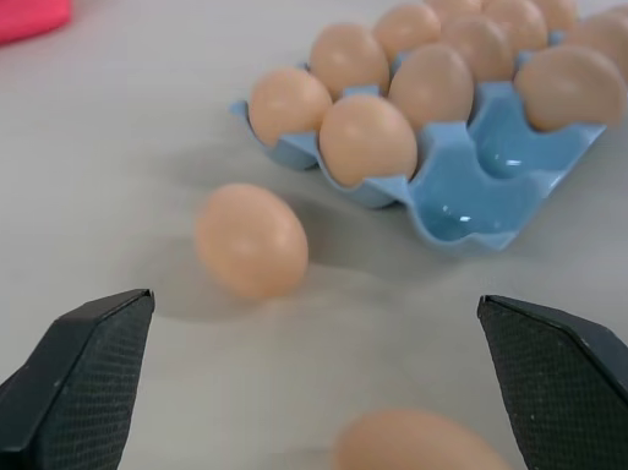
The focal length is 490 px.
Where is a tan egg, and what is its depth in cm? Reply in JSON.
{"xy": [366, 138], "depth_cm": 19.8}
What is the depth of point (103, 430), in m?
0.073
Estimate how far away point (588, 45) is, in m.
0.245
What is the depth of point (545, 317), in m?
0.080
